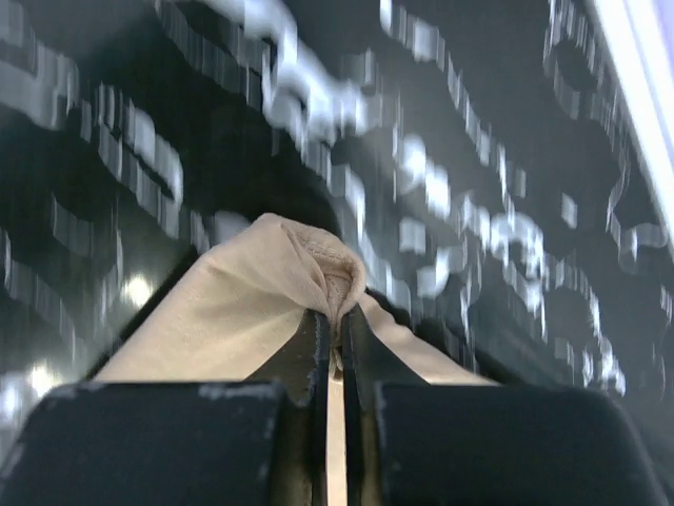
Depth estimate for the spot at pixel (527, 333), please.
19.2cm or so.
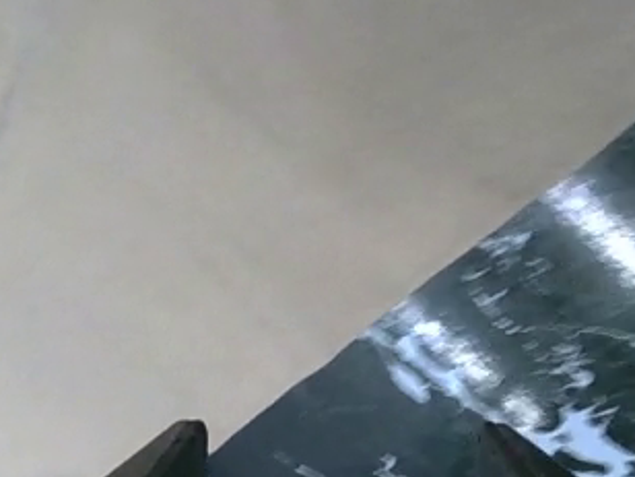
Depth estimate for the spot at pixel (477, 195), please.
19.7cm or so.
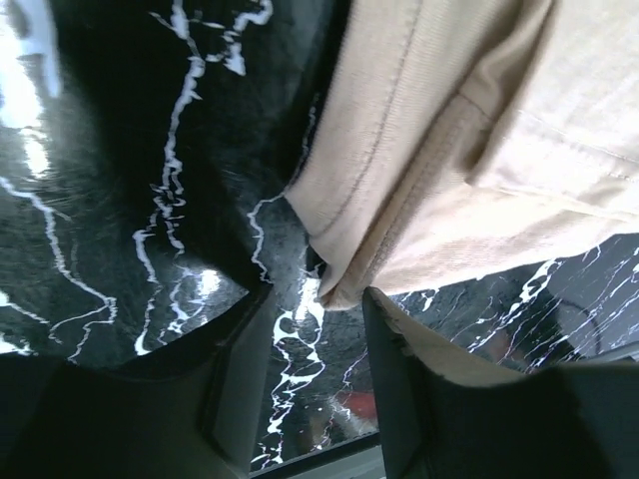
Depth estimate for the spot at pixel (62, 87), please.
8.1cm or so.
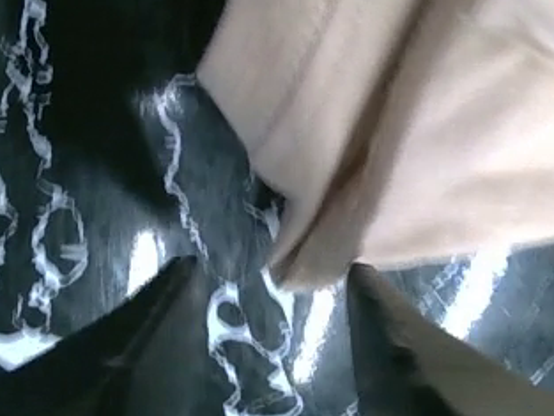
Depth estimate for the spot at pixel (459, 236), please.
16.5cm or so.
